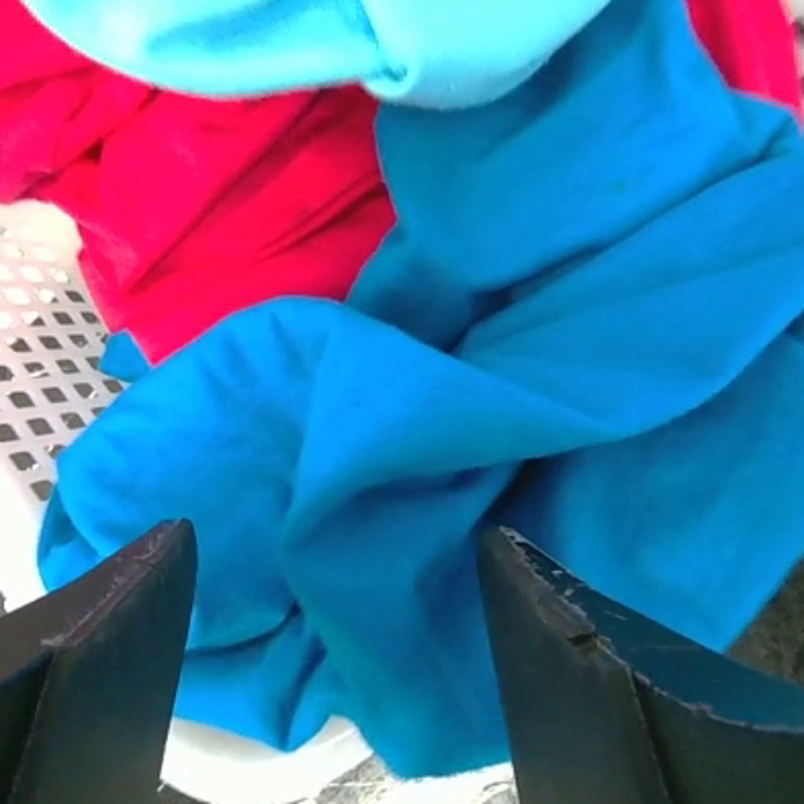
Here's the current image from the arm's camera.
Input: Would swinging the camera left bring the blue cloth at pixel x=600, y=348 closer to the middle of the image?
Output: No
Input: If the photo were flipped vertically, which side would the blue cloth at pixel x=600, y=348 be on, right or left?
Output: Right
